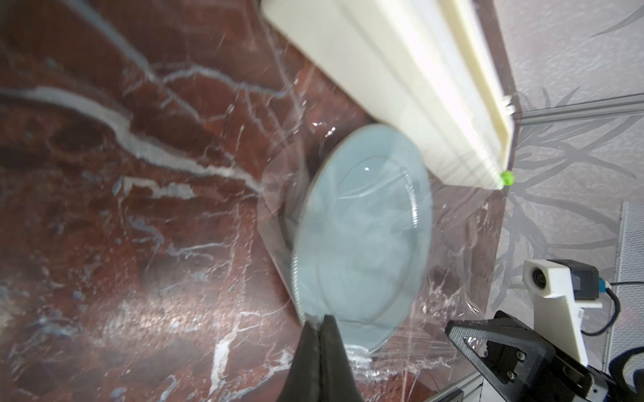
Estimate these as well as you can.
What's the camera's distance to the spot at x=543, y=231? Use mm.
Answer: Its depth is about 648 mm.
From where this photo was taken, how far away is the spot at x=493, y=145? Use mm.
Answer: About 271 mm.
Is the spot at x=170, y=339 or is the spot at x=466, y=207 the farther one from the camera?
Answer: It's the spot at x=466, y=207.
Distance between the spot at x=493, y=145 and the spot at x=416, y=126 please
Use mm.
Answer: My estimate is 120 mm.
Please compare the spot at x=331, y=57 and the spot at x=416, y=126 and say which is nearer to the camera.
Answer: The closer one is the spot at x=331, y=57.
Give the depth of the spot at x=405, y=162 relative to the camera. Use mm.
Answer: Estimated at 259 mm.
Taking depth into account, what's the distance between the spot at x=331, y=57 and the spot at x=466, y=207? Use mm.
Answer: Around 407 mm.
